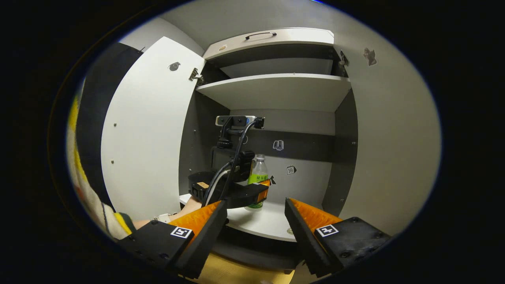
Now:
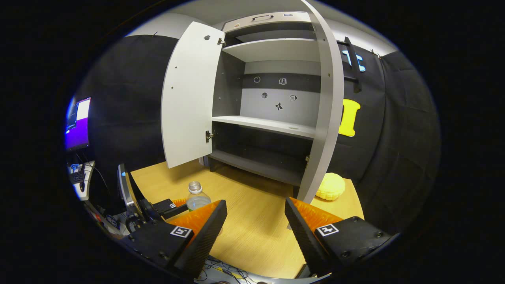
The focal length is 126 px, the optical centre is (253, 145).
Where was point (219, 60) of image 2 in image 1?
[190, 107]
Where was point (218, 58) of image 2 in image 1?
[189, 104]
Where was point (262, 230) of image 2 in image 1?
out of view
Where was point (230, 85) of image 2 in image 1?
[206, 149]
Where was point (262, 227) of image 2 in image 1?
out of view
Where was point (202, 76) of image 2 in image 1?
[159, 139]
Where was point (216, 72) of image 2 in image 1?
[183, 129]
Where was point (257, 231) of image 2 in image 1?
out of view
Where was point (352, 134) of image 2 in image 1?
hidden
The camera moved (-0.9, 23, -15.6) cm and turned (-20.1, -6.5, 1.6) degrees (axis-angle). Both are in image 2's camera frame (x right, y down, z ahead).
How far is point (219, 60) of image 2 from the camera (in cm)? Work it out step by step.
Same point in image 1: (190, 107)
Lens distortion: too large to triangulate
Depth by eye ≈ 49.3 cm
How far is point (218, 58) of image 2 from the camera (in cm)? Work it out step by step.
Same point in image 1: (189, 104)
Lens distortion: too large to triangulate
Depth by eye ≈ 47.5 cm
